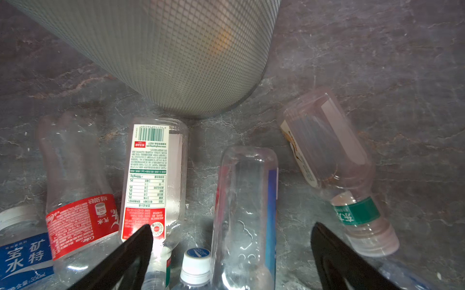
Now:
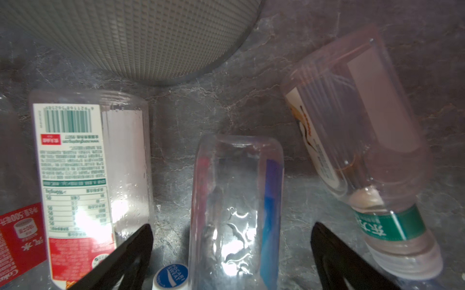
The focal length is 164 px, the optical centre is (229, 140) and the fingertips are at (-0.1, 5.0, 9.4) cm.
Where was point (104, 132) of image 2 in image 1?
[169, 142]
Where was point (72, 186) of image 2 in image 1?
[147, 173]
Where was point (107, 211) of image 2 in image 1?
[164, 192]
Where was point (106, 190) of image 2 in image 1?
[165, 178]
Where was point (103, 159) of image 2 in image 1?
[166, 158]
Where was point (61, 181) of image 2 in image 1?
[141, 169]
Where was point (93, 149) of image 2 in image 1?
[162, 151]
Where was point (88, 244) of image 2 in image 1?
[150, 213]
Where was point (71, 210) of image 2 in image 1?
[144, 189]
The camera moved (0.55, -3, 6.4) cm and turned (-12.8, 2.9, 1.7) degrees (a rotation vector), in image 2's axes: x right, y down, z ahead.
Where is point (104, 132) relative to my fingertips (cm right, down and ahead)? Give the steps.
Same point in image 1: (169, 142)
Lens distortion: small
With the camera's turn undone = (169, 142) rotated by (12.8, -2.9, -1.7) degrees = (157, 107)
Shift in x = 157 − 104 = 53 px
Pixels from centre = 157 − 229 = -72 px
Depth = (focal length × move right − pixels from centre × move ahead) ÷ shift = (164 × 0.55 − (-72) × 6.4) ÷ 53 = (90.2 − (-460.8)) ÷ 53 = 551 ÷ 53 = 10.4 cm
Right of the camera = (x − centre x) × depth ÷ focal length = (104 − 229) × 10.4 ÷ 164 = -7.9 cm
Down from the camera = (y − centre y) × depth ÷ focal length = (132 − 140) × 10.4 ÷ 164 = -0.5 cm
Offset = (right, down, depth) − fingertips = (-7.9, -0.5, 10.4) − (-0.1, 5.0, 9.4) = (-7.8, -5.5, 1.0) cm
Is that point where the fingertips would close? no
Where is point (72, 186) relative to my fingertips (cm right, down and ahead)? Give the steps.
Same point in image 1: (147, 173)
Lens distortion: small
With the camera's turn undone = (147, 173) rotated by (12.8, -2.9, -1.7) degrees = (139, 139)
Shift in x = 139 − 72 = 67 px
Pixels from centre = 139 − 229 = -90 px
Depth = (focal length × move right − pixels from centre × move ahead) ÷ shift = (164 × 0.55 − (-90) × 6.4) ÷ 67 = (90.2 − (-576)) ÷ 67 = 666.2 ÷ 67 = 9.9 cm
Right of the camera ≈ -9.6 cm
Down from the camera ≈ 2.6 cm
Offset = (right, down, depth) − fingertips = (-9.6, 2.6, 9.9) − (-0.1, 5.0, 9.4) = (-9.5, -2.4, 0.5) cm
Is that point where the fingertips would close? no
